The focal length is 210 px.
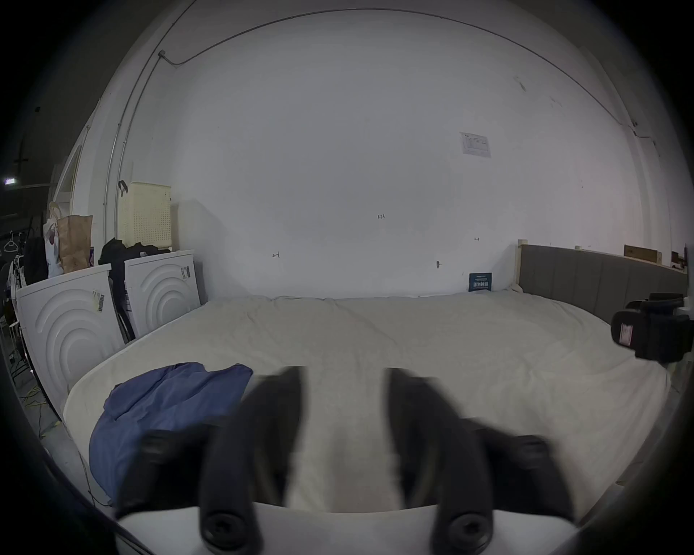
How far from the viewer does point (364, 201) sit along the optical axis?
3.658ft

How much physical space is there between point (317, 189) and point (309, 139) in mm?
339

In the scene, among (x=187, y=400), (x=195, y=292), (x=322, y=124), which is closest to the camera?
(x=187, y=400)

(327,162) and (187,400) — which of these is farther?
(327,162)

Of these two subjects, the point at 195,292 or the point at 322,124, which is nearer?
the point at 322,124

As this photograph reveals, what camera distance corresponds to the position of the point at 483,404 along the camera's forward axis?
31.1 cm

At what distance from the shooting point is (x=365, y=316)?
0.850 metres

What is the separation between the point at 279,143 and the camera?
1073 millimetres

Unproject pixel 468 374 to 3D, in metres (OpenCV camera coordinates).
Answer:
(0.298, 0.236, 0.412)

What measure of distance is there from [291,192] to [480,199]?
1168 mm

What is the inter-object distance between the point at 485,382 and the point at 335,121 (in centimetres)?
142.3

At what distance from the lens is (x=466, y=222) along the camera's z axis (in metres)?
1.088

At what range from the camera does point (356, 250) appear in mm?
1171

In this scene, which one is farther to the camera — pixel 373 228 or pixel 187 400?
pixel 373 228

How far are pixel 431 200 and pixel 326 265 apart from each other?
2.397ft

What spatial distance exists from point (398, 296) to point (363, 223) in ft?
1.568

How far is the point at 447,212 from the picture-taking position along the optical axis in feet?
3.572

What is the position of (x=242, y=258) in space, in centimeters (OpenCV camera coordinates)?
(-68.3, -13.1, 123.2)

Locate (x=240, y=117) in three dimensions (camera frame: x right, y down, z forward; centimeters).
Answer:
(-76.0, -115.1, 103.8)

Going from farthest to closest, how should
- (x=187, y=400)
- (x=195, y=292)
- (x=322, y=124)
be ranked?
(x=195, y=292) > (x=322, y=124) > (x=187, y=400)

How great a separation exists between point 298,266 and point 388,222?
0.585 m

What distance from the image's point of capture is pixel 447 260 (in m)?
1.141

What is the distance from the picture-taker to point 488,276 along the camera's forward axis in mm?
1131
